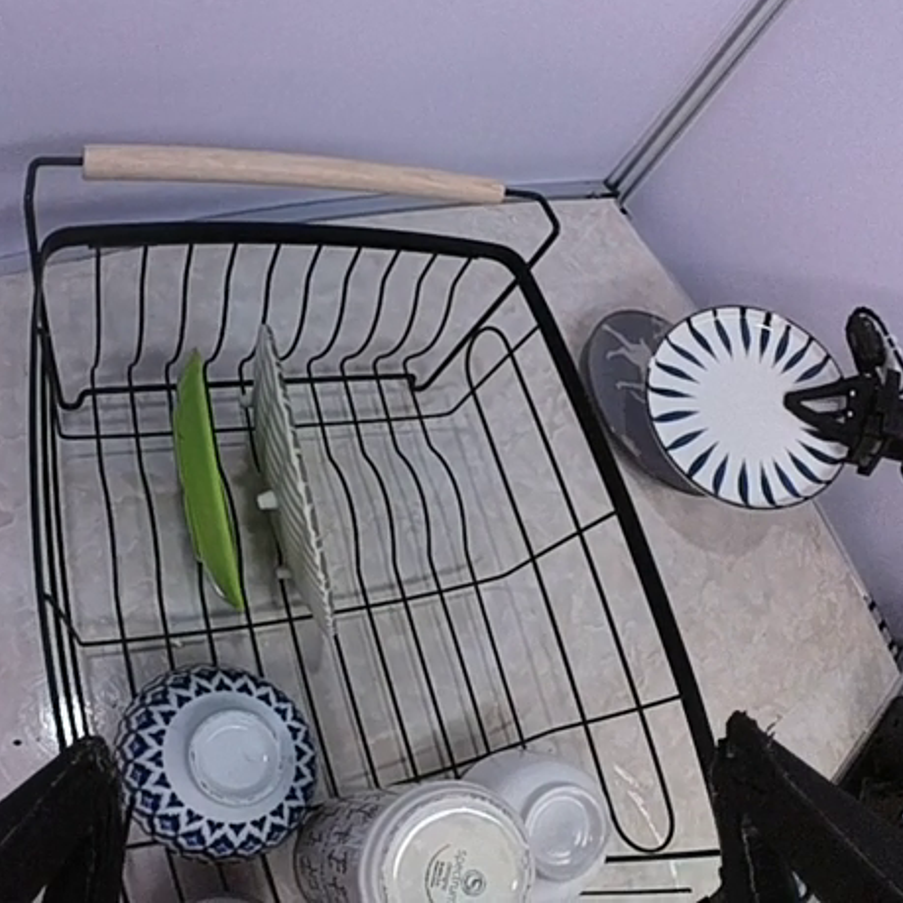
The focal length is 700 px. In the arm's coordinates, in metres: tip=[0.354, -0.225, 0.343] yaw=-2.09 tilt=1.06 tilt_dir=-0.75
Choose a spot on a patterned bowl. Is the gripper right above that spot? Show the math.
Patterned bowl: pixel (219, 756)
Where the gripper would land: (214, 802)
Gap right in the image ≈ 0.000 m
Gap up in the image ≈ 0.024 m
Image right, in the arm's axes = (cos(yaw), sin(yaw)) = (cos(-2.09), sin(-2.09)) = (-0.496, -0.868)
Image up, in the arm's axes = (-sin(yaw), cos(yaw)) = (0.868, -0.496)
Move = gap right × image right + gap up × image up = 0.000 × (-0.496, -0.868) + 0.024 × (0.868, -0.496) = (0.021, -0.012) m
Goal = tip + move = (0.354, -0.225) + (0.021, -0.012) = (0.375, -0.237) m
Length of the move = √(0.021² + (-0.012)²) = 0.024 m
Lined up (within 0.02 m)? 0.024 ≥ 0.02, so no
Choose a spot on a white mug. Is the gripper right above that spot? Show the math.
White mug: pixel (416, 854)
Where the gripper would land: (214, 802)
Gap right in the image ≈ 0.078 m
Gap up in the image ≈ -0.021 m
Image right, in the arm's axes = (cos(yaw), sin(yaw)) = (cos(-2.09), sin(-2.09)) = (-0.496, -0.868)
Image up, in the arm's axes = (-sin(yaw), cos(yaw)) = (0.868, -0.496)
Move = gap right × image right + gap up × image up = 0.078 × (-0.496, -0.868) + (-0.021) × (0.868, -0.496) = (-0.057, -0.057) m
Goal = tip + move = (0.354, -0.225) + (-0.057, -0.057) = (0.297, -0.282) m
Length of the move = √((-0.057)² + (-0.057)²) = 0.081 m
Lined up (within 0.02 m)? 0.081 ≥ 0.02, so no
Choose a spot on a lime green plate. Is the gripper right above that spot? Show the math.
Lime green plate: pixel (205, 475)
Where the gripper would land: (214, 802)
Gap right in the image ≈ -0.024 m
Gap up in the image ≈ 0.147 m
Image right, in the arm's axes = (cos(yaw), sin(yaw)) = (cos(-2.09), sin(-2.09)) = (-0.496, -0.868)
Image up, in the arm's axes = (-sin(yaw), cos(yaw)) = (0.868, -0.496)
Move = gap right × image right + gap up × image up = -0.024 × (-0.496, -0.868) + 0.147 × (0.868, -0.496) = (0.139, -0.052) m
Goal = tip + move = (0.354, -0.225) + (0.139, -0.052) = (0.493, -0.277) m
Length of the move = √(0.139² + (-0.052)²) = 0.148 m
Lined up (within 0.02 m)? 0.148 ≥ 0.02, so no
